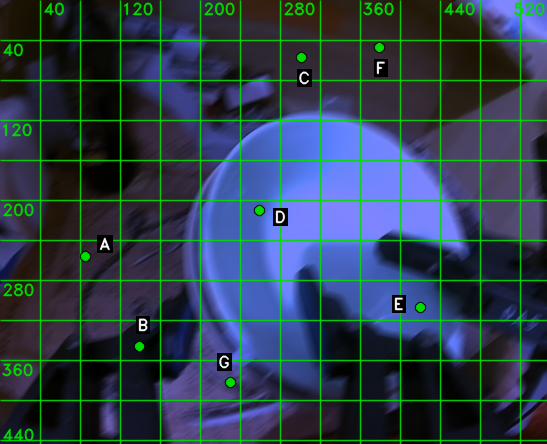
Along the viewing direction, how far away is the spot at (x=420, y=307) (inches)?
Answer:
5.3 inches.
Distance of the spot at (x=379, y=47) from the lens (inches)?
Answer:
15.2 inches.
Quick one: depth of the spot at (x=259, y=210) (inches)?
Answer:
5.6 inches.
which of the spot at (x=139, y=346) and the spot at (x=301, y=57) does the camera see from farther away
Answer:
The spot at (x=301, y=57).
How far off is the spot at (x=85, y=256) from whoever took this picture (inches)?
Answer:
8.0 inches.
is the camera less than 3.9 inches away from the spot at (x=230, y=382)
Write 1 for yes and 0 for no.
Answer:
0
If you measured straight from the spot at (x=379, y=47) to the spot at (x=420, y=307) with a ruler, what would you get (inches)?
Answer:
19.0 inches.
